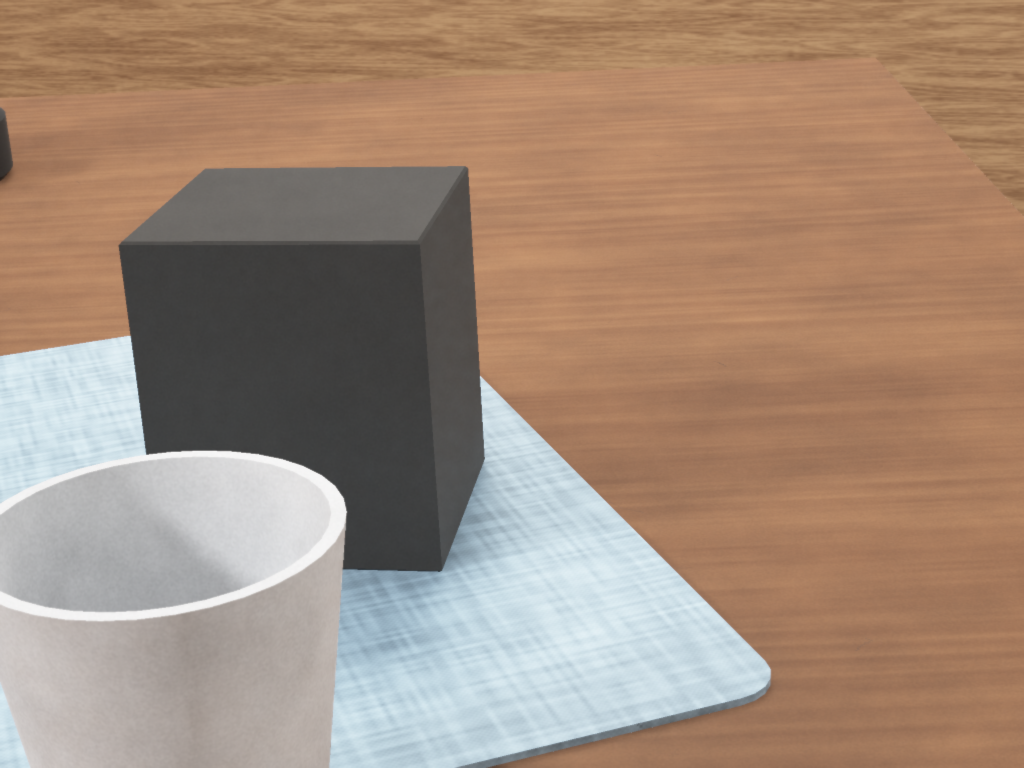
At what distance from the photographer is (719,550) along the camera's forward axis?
51.7cm

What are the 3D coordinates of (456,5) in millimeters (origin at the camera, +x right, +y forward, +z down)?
(-101, 3297, -686)

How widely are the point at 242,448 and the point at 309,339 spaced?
0.039 metres

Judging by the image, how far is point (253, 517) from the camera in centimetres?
39.0

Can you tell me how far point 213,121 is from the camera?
3.449ft

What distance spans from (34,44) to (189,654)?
3.446 metres

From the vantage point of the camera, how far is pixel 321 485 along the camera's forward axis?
0.373 meters

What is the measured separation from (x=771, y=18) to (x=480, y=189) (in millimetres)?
2360

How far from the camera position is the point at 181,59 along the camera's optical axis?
3500mm

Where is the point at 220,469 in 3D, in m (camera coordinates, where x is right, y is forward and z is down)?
(-0.062, 0.390, 0.018)

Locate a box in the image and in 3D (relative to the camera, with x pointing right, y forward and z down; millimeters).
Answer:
[320,339], at (-51, 486, -12)

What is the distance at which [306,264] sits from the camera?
479 mm

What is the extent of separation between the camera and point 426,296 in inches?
18.95

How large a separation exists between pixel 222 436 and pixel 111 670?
176 millimetres

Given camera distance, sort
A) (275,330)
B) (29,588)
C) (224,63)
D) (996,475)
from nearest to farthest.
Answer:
(29,588)
(275,330)
(996,475)
(224,63)

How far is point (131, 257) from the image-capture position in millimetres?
485

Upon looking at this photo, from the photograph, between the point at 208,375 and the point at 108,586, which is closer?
the point at 108,586

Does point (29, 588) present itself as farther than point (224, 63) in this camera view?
No
